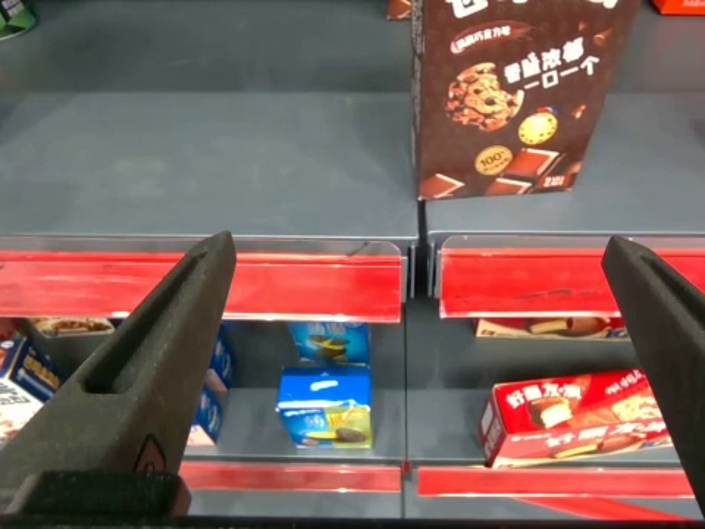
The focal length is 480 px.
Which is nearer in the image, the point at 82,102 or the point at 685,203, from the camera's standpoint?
the point at 685,203

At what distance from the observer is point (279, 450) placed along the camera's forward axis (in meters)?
0.632

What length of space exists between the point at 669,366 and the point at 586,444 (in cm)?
57.2

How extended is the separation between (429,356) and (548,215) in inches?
17.93

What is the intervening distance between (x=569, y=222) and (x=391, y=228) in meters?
0.109

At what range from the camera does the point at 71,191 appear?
307 millimetres

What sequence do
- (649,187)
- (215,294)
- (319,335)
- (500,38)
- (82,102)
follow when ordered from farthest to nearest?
(319,335), (82,102), (649,187), (500,38), (215,294)

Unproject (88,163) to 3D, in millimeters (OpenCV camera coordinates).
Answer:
(-170, -65, 323)

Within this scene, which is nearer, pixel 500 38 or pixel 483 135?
pixel 500 38

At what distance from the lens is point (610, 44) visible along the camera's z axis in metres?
0.221

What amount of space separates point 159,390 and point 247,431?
2.000 ft

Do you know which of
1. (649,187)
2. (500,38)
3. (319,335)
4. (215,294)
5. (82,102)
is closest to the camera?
(215,294)

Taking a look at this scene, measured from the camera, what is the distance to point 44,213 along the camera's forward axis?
11.69 inches

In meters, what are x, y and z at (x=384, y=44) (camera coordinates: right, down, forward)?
(0.027, -0.185, 0.402)

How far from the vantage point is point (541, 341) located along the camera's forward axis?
0.707m

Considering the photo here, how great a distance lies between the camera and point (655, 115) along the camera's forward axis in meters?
0.334

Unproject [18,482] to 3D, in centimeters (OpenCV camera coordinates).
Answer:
(-4.3, 2.8, 6.5)

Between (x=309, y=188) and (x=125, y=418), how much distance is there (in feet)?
0.781

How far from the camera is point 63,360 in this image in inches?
27.54

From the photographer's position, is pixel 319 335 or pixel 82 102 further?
pixel 319 335

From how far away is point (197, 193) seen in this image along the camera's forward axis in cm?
30.2

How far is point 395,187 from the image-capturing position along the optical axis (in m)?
0.301

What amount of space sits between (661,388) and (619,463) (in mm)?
641
